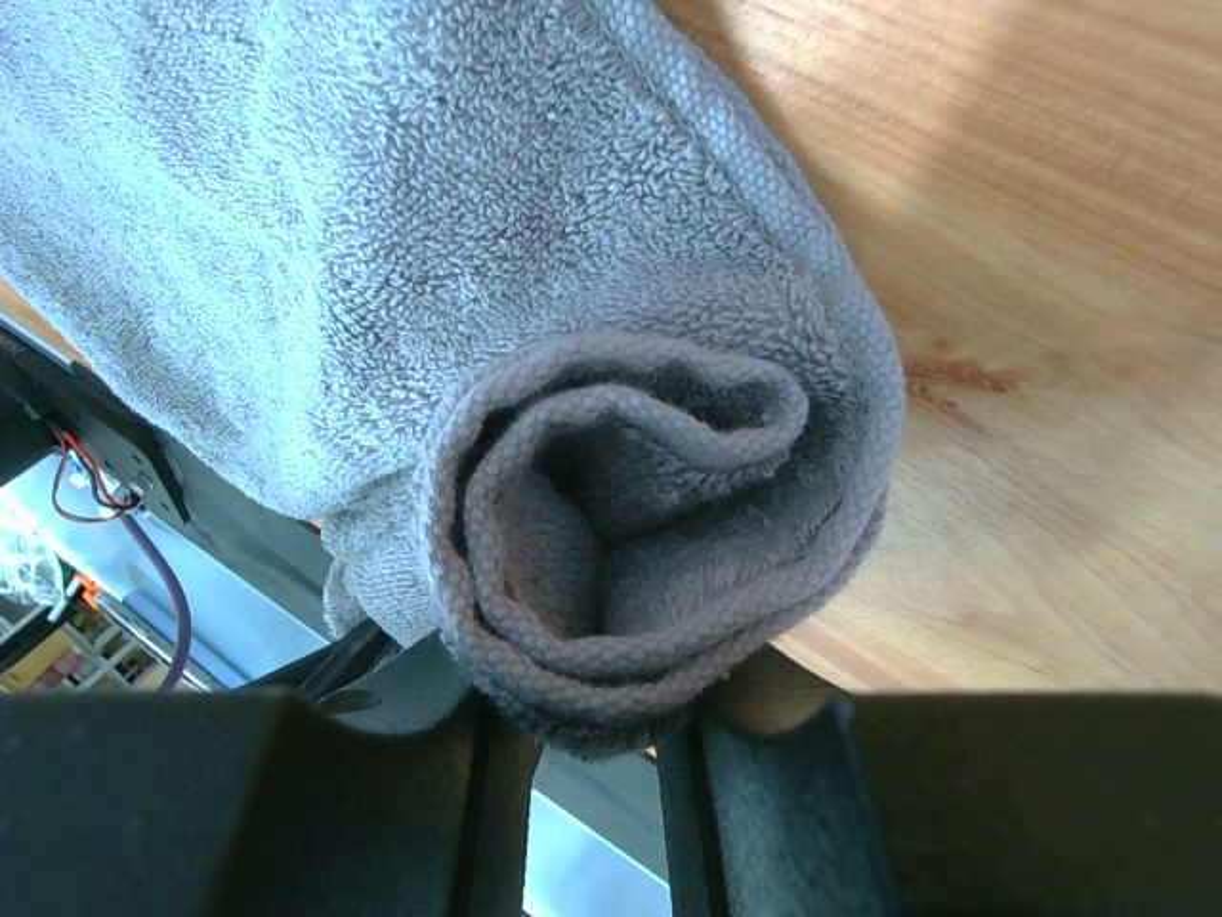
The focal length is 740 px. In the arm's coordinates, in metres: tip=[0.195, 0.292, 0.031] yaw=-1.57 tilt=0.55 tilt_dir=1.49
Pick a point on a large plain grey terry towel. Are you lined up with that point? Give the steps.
Large plain grey terry towel: at (472, 277)
Going straight down, the gripper lands at: (641, 496)
Error right in the image ≈ -0.024 m
Error up in the image ≈ 0.056 m
Image right, in the arm's axes = (cos(yaw), sin(yaw)) = (cos(-1.57), sin(-1.57)) = (0.001, -1.000)
Image up, in the arm's axes = (-sin(yaw), cos(yaw)) = (1.000, 0.001)
Move = error right × image right + error up × image up = -0.024 × (0.001, -1.000) + 0.056 × (1.000, 0.001) = (0.056, 0.024) m
Goal = tip + move = (0.195, 0.292) + (0.056, 0.024) = (0.251, 0.316) m
Distance to move = √(0.056² + 0.024²) = 0.061 m
Lined up (within 0.02 m)? 0.061 ≥ 0.02, so no
